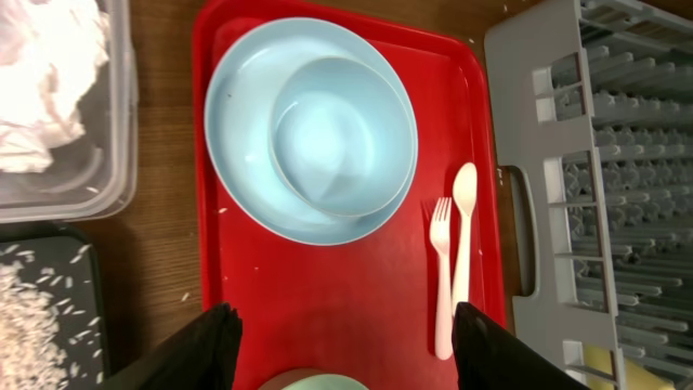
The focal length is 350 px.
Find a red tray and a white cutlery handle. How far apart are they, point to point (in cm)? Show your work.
Red tray: pixel (336, 302), depth ≈ 30.0 cm
White cutlery handle: pixel (444, 314), depth ≈ 34.2 cm
Offset across the image ≈ 10.7 cm
Depth offset = 34.2 - 30.0 = 4.2 cm
Straight-line distance = sqrt(offset across the image^2 + depth offset^2) = sqrt(10.7^2 + 4.2^2) = 11.5 cm
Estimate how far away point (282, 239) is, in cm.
28.2
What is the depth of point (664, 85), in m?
0.489
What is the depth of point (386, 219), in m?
0.303
